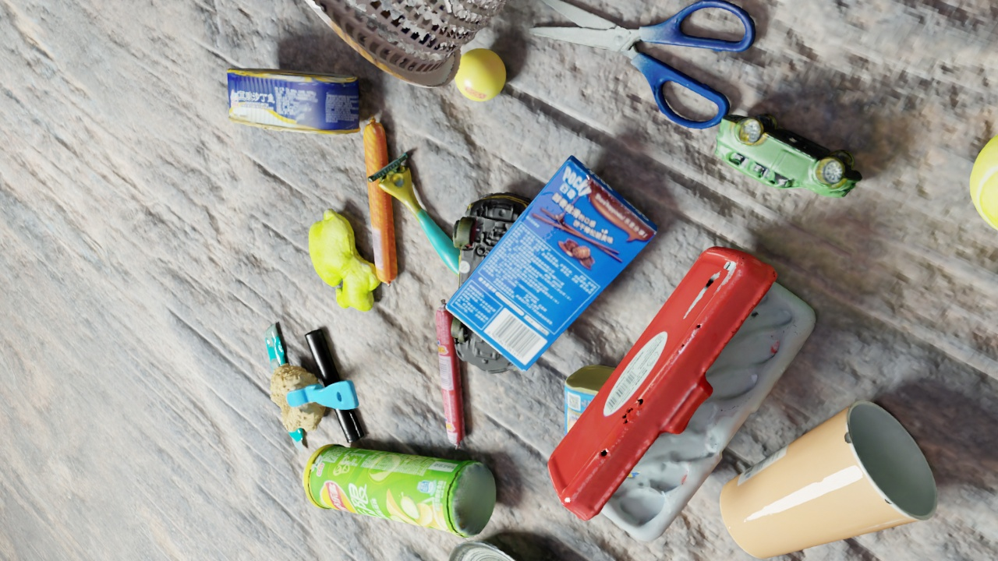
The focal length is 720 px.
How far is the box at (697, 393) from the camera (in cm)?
48.2
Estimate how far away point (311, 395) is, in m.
0.714
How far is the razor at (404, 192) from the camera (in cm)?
64.1
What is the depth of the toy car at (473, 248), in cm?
60.3
